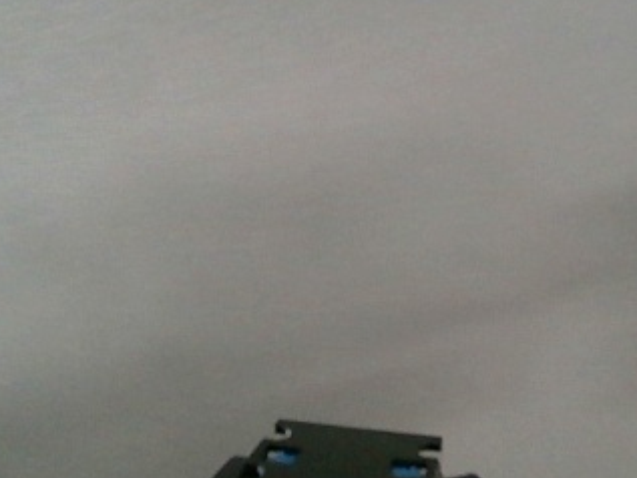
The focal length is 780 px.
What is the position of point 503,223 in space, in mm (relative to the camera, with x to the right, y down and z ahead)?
(69, -6, 285)

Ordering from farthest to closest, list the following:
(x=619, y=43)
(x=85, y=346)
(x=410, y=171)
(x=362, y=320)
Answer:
(x=85, y=346)
(x=362, y=320)
(x=410, y=171)
(x=619, y=43)

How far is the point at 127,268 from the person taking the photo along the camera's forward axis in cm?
31.9

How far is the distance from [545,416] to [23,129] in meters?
0.23

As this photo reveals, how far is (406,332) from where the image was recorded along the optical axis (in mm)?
307

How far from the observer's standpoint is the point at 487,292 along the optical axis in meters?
0.30

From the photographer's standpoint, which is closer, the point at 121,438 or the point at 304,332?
the point at 304,332

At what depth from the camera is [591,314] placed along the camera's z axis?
0.29 meters

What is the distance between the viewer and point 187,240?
1.018 feet

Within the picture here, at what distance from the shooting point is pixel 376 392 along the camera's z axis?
12.57 inches

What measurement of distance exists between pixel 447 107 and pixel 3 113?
16.8 cm

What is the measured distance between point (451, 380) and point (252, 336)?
8.2 centimetres

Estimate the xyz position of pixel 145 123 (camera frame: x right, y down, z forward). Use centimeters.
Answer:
(-6.4, -4.3, 29.7)

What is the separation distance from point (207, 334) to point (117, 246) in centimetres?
5.0

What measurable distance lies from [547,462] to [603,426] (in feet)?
0.09

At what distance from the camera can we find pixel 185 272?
0.32 m

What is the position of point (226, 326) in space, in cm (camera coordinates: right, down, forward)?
(-3.7, 3.5, 32.0)

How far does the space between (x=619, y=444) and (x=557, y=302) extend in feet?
0.23

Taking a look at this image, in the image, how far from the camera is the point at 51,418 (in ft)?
1.15

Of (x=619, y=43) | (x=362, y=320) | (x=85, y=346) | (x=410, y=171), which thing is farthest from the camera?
(x=85, y=346)

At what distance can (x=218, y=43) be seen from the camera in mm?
281

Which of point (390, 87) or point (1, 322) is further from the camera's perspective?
point (1, 322)
